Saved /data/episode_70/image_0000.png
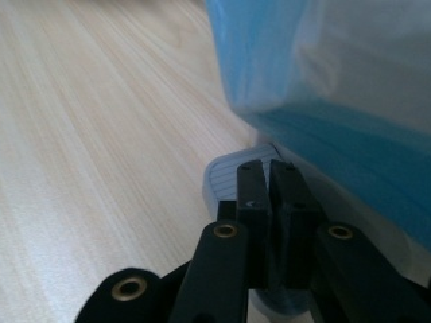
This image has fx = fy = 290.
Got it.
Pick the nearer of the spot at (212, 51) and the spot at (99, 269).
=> That's the spot at (99, 269).
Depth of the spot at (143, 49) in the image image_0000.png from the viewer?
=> The camera is 213 millimetres from the spot at (143, 49) in the image image_0000.png.
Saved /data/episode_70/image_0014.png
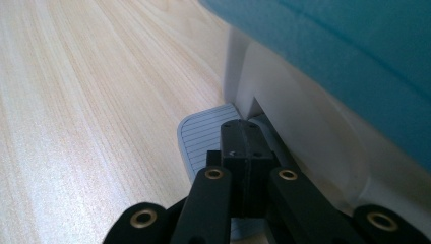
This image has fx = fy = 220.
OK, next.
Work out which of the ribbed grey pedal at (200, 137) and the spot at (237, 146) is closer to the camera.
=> The spot at (237, 146) sits closer.
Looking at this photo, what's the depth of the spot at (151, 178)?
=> It's 114 millimetres away.
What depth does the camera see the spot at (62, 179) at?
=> Roughly 109 millimetres.
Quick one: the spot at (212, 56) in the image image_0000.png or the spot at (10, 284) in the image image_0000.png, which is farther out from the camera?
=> Farther: the spot at (212, 56) in the image image_0000.png
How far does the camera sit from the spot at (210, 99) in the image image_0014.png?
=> It's roughly 146 millimetres from the lens.
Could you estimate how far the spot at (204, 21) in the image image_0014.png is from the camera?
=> 192 millimetres or so.
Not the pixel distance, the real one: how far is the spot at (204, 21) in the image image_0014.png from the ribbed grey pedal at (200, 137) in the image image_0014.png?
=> About 122 millimetres apart.
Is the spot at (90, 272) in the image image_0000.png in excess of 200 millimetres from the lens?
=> no
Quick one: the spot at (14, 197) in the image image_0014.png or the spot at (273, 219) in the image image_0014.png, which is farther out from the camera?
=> The more distant is the spot at (14, 197) in the image image_0014.png.
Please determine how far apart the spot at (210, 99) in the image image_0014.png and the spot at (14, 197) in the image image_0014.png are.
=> About 112 millimetres apart.
